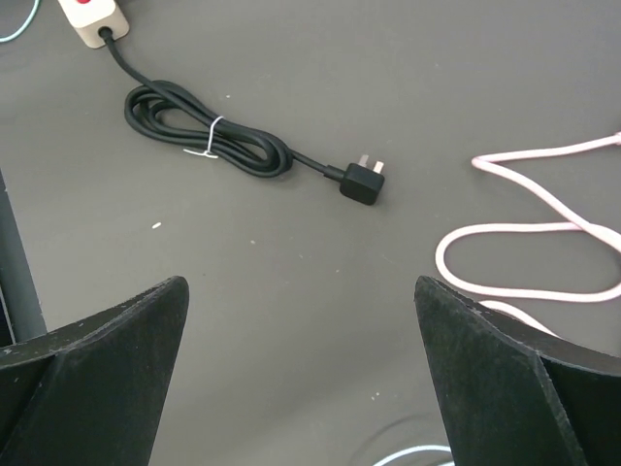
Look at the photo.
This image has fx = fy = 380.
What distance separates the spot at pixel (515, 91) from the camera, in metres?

Estimated at 0.382m.

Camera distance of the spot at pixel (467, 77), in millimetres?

The spot at pixel (467, 77) sits about 384mm away.

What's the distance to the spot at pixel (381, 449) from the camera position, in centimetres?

Maybe 31.1cm.

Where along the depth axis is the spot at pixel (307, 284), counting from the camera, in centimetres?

33.7cm from the camera.

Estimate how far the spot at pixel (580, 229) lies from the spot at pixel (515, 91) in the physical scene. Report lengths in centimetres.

approx 15.0cm

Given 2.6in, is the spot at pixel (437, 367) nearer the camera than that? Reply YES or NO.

NO.

